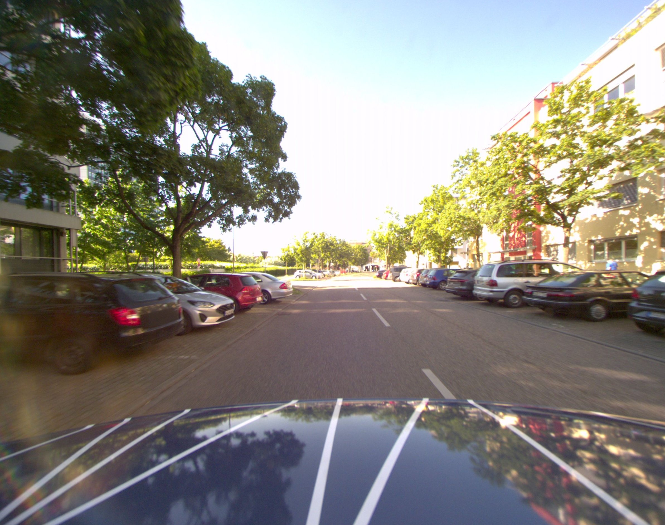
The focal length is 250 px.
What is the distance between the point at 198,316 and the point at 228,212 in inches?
516

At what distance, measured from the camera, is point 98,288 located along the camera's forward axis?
165 inches

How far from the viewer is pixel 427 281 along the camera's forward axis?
17730 millimetres

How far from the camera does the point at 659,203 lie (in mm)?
13456

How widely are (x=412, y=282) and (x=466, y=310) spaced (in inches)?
508

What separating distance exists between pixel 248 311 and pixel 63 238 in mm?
16665

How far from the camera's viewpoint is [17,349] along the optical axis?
12.2 ft

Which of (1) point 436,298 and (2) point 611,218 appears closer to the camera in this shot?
(1) point 436,298

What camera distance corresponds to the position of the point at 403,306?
10.6 metres

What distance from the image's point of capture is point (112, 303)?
399 centimetres

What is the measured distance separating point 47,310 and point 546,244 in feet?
93.7

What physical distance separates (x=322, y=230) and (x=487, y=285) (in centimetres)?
5406

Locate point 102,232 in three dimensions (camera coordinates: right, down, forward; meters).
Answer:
(-18.05, -2.36, 20.71)

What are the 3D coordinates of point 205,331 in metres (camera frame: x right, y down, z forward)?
(-3.01, 1.66, 6.08)

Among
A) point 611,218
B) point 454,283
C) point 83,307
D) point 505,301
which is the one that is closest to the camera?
point 83,307

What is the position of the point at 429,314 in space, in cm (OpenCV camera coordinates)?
(353, 186, 895)

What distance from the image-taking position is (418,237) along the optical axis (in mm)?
31722

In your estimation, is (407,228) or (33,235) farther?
(407,228)

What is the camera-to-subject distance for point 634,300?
17.2ft

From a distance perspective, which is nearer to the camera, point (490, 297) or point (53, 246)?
point (490, 297)

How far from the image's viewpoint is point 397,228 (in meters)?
43.4

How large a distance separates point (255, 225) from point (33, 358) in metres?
15.8

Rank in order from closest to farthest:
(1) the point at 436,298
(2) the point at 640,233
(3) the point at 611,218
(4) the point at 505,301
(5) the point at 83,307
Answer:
(5) the point at 83,307
(4) the point at 505,301
(1) the point at 436,298
(2) the point at 640,233
(3) the point at 611,218
